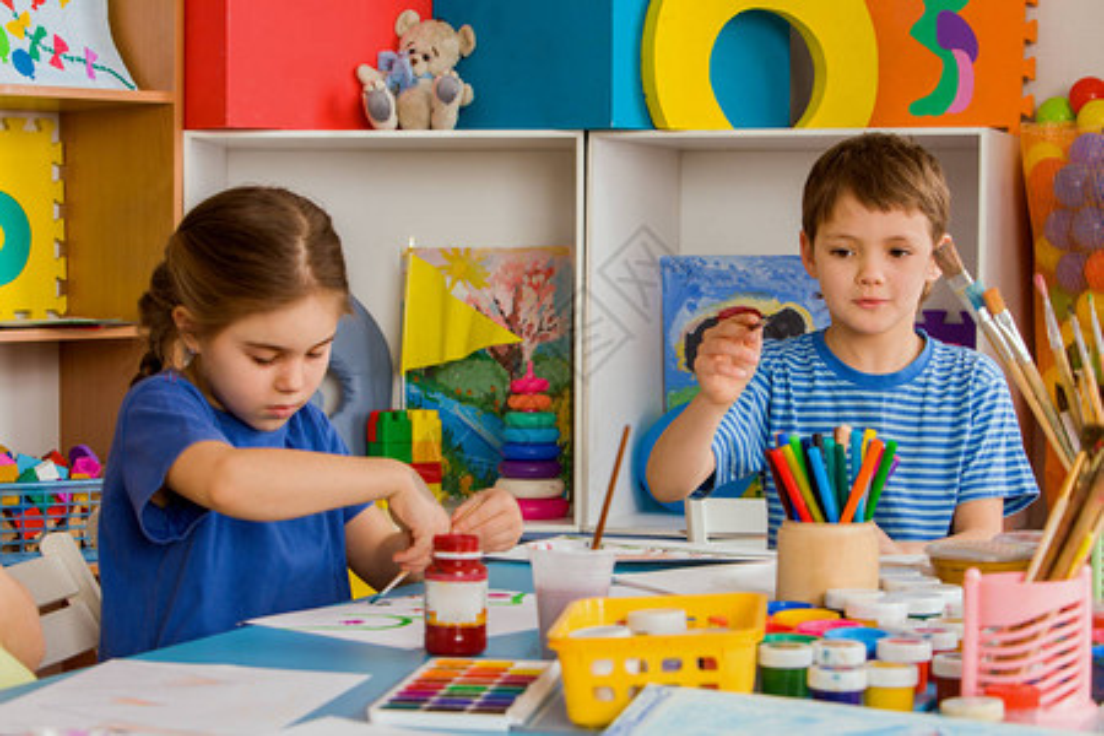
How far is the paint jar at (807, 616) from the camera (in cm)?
180.2
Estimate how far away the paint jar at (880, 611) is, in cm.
177.6
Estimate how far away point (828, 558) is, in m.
1.864
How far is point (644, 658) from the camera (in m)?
1.615
